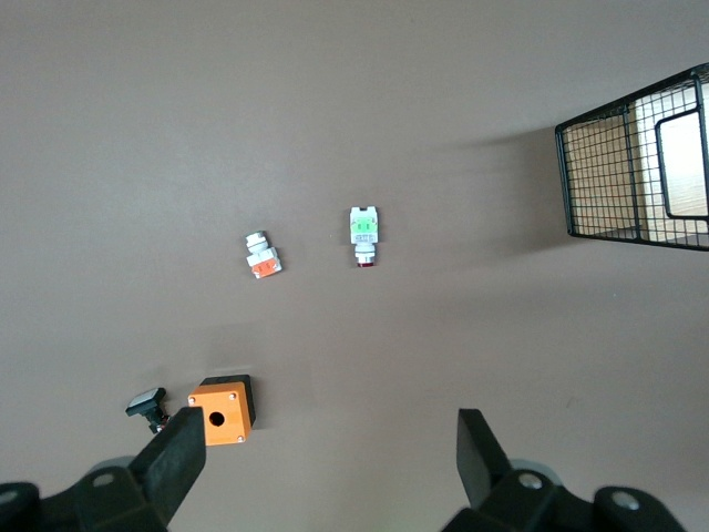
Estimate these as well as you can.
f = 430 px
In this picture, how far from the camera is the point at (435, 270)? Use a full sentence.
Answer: The distance from the camera to the point at (435, 270) is 63.1 cm.
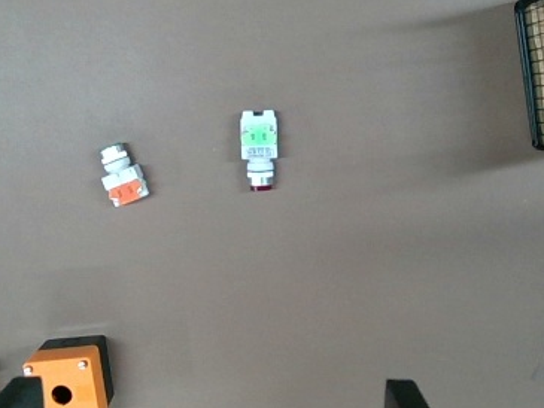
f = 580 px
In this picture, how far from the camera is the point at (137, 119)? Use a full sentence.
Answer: The distance from the camera to the point at (137, 119) is 61.7 cm.
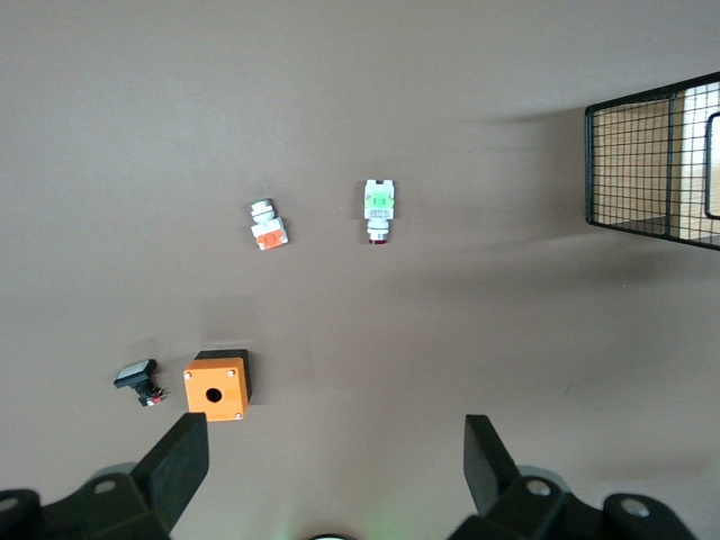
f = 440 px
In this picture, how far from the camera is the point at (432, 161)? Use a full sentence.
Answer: The distance from the camera to the point at (432, 161) is 58.6 cm.
